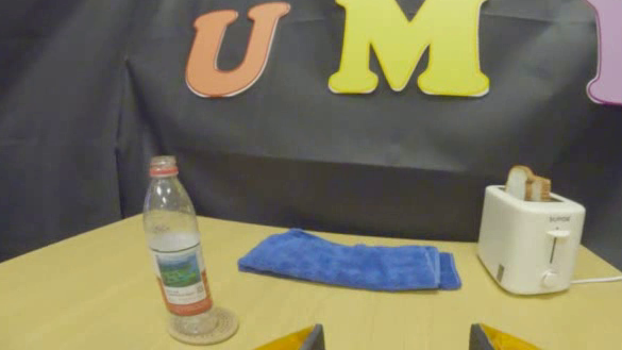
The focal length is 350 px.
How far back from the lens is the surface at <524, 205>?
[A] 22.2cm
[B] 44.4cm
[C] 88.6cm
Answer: B
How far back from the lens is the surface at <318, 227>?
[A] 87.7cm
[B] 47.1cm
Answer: A
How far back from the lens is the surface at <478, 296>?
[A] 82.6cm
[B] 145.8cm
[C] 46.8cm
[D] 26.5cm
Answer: C
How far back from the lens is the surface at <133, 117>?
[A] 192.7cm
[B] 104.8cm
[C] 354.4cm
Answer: B
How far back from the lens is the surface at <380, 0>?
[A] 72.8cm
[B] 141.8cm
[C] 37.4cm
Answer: A
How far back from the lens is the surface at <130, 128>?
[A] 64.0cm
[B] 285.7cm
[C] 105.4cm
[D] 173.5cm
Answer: C
